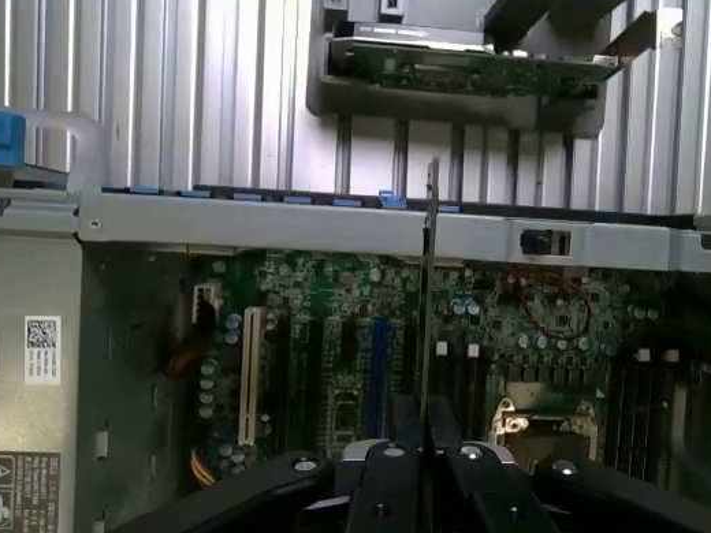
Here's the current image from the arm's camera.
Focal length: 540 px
The spot at (253, 406) is how far from the camera?
[A] 3.4 centimeters
[B] 16.0 centimeters
[C] 7.4 centimeters
[D] 34.5 centimeters
Answer:
D
What's the camera depth reading for the taller green expansion card near (471, 66)?
[A] 30.1 centimeters
[B] 43.9 centimeters
[C] 64.1 centimeters
Answer:
A
Please estimate how far the spot at (398, 313) lies from the taller green expansion card near (471, 66).
[A] 28.8 centimeters
[B] 16.0 centimeters
Answer:
B
quick check: the spot at (476, 438) or the spot at (394, 43) closer to cam?
[A] the spot at (476, 438)
[B] the spot at (394, 43)
Answer:
B
